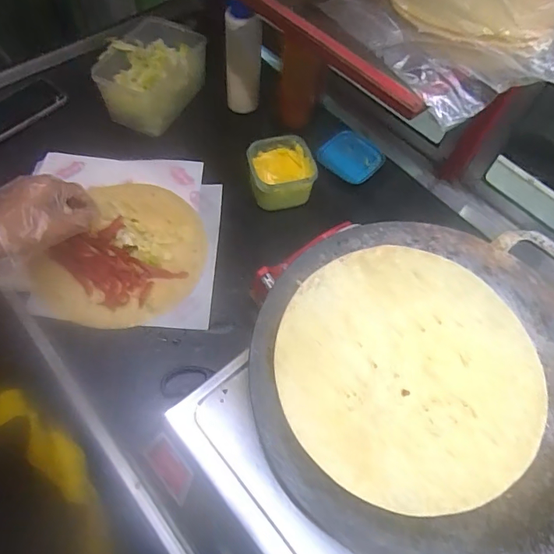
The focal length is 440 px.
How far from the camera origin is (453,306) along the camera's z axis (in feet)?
1.546

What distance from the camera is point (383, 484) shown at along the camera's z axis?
0.387 m

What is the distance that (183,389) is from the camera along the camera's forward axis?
64.8 centimetres

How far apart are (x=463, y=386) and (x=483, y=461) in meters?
0.069

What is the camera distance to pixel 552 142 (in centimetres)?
120.8

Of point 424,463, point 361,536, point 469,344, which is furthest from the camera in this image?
point 469,344

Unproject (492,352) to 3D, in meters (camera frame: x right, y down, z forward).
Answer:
(0.219, 0.077, 0.457)

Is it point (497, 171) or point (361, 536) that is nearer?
point (361, 536)

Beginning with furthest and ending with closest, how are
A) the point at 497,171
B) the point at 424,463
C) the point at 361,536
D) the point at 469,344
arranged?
1. the point at 497,171
2. the point at 469,344
3. the point at 424,463
4. the point at 361,536

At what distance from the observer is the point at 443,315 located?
0.468 meters

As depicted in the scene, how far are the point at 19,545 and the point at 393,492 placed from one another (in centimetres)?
33.8

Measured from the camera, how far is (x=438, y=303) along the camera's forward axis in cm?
47.1

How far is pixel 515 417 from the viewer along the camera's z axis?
1.400 ft

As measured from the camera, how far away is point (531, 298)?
0.479 m

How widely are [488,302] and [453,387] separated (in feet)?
0.337

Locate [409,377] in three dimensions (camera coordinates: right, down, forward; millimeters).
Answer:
(131, 100, 444)

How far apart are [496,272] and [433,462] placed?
8.65 inches

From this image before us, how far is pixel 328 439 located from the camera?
402 mm

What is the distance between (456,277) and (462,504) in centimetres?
21.9

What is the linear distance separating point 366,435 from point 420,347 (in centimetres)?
10.9

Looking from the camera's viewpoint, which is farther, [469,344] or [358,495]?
[469,344]

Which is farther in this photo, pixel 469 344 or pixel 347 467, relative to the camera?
pixel 469 344

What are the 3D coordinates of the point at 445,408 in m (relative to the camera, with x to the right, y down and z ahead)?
(0.162, 0.127, 0.432)
